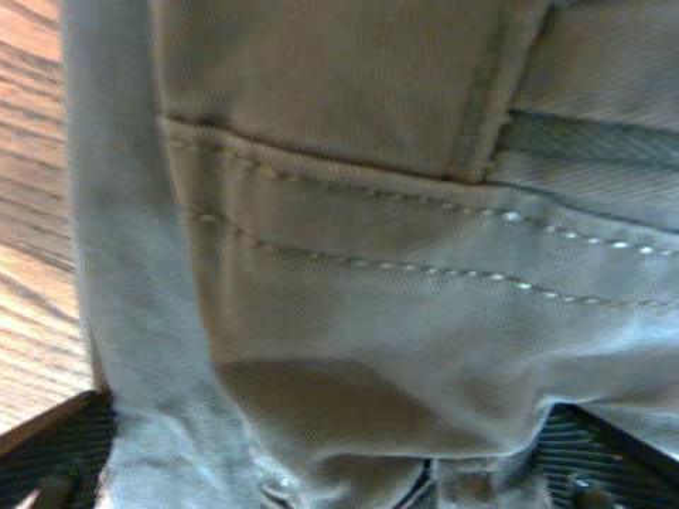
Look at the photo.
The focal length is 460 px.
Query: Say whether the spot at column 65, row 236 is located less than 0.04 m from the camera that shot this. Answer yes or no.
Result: no
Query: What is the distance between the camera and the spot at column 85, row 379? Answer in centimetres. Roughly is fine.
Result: approx. 11 cm
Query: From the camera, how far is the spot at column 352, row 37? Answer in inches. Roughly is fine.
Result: approx. 3 in
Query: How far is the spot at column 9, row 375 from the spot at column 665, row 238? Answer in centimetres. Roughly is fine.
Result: approx. 14 cm
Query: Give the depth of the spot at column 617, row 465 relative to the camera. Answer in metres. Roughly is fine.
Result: approx. 0.07 m
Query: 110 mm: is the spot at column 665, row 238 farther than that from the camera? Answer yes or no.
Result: no
